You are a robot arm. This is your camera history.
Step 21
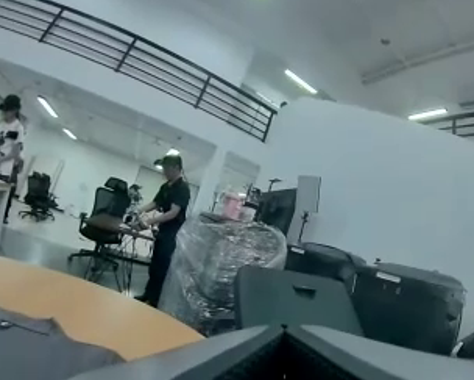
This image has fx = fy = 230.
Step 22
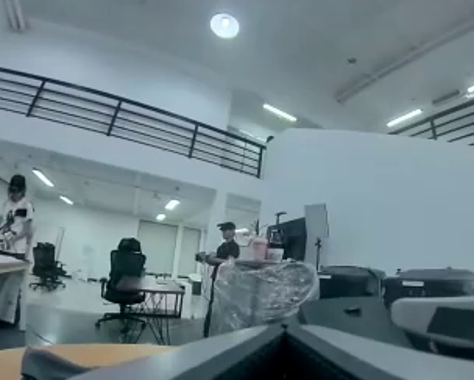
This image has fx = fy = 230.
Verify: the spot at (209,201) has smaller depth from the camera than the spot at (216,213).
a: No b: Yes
a
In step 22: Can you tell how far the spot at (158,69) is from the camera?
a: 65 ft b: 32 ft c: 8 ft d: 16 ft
d
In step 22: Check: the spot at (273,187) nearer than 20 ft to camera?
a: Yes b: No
a
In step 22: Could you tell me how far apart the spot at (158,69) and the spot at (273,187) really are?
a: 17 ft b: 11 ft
b
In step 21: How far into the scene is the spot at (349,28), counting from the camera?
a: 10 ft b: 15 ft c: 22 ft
b
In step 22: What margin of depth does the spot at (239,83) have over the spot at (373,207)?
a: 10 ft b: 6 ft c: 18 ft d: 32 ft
a
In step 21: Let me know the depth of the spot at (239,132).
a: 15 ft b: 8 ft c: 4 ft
a
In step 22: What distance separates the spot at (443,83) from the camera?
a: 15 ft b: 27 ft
a
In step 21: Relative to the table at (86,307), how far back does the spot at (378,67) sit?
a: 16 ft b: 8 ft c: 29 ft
a
